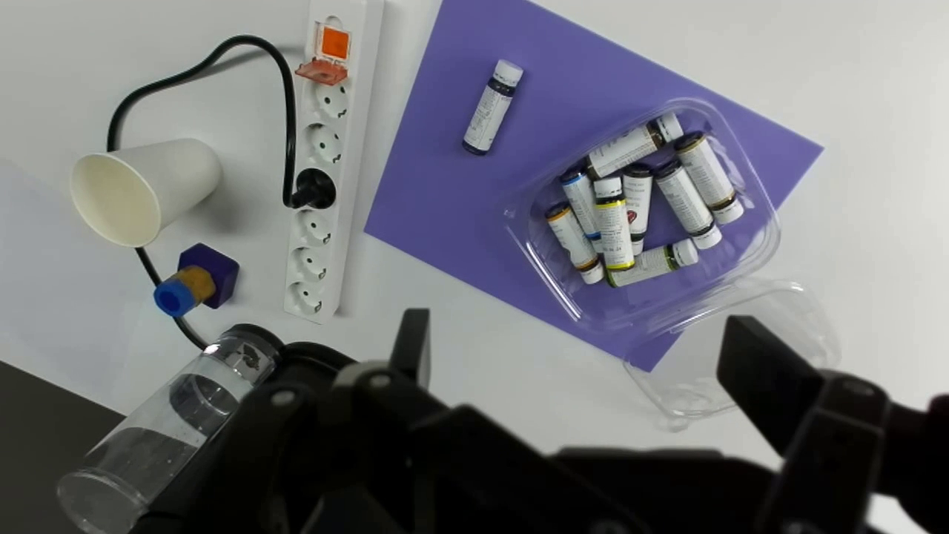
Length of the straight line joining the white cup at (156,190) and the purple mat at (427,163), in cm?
23.7 cm.
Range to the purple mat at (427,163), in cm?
51.5 cm.
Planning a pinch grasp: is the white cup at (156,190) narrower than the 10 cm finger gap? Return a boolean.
True
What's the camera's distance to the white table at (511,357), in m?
0.598 m.
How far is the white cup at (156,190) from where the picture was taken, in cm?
47.2 cm.
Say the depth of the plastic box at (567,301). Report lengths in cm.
54.6 cm.
